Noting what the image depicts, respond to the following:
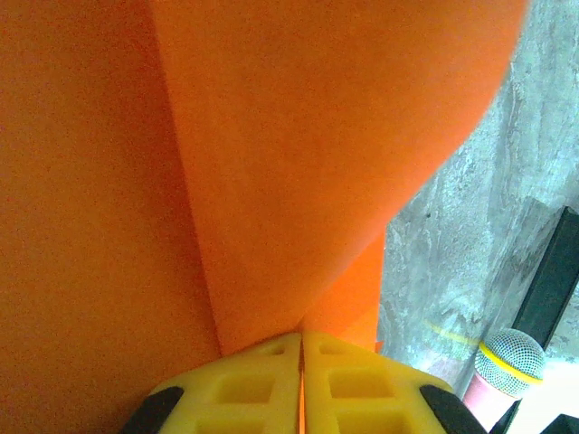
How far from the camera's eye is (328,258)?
8.3 centimetres

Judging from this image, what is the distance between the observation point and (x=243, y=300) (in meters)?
0.074

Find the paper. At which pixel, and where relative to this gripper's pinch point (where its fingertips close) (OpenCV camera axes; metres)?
(270, 164), offset (-0.005, -0.045, -0.029)

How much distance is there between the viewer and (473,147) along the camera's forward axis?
14.0cm

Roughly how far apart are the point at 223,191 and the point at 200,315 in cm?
2.4

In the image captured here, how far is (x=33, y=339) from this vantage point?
4.6 cm

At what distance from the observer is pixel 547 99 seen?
19.9 cm

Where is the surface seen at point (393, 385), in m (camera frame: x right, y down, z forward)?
(0.018, 0.030, 0.063)

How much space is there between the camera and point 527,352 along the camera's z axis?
29.1 centimetres

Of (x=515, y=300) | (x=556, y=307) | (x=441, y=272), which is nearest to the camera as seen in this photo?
(x=441, y=272)

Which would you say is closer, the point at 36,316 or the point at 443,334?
the point at 36,316

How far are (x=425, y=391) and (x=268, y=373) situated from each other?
2.9cm

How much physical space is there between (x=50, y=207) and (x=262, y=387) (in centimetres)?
5.1

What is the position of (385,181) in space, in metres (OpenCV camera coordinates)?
(0.023, -0.009, 0.087)

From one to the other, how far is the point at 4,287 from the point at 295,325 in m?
0.061

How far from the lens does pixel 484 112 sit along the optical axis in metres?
0.134

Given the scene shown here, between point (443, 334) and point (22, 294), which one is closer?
point (22, 294)

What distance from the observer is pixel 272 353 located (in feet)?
0.259
